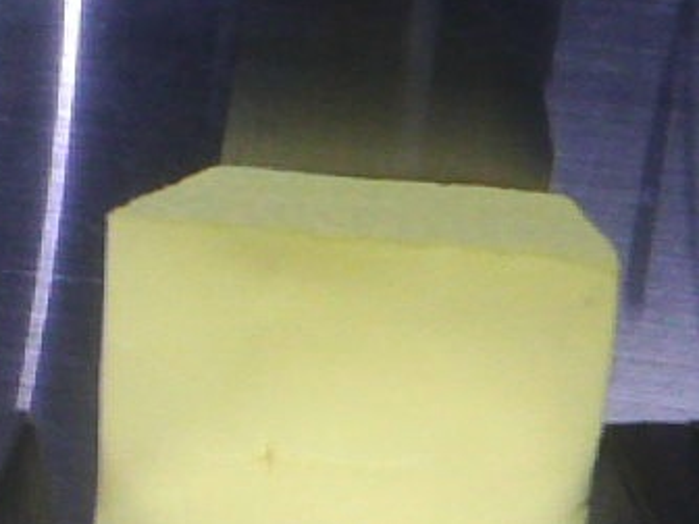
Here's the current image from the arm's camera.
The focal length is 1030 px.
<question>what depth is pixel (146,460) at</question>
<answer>0.124 m</answer>
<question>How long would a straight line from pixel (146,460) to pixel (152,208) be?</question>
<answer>0.031 m</answer>
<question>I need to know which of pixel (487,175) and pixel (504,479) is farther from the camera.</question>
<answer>pixel (487,175)</answer>
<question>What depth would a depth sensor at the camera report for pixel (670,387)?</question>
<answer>0.183 m</answer>
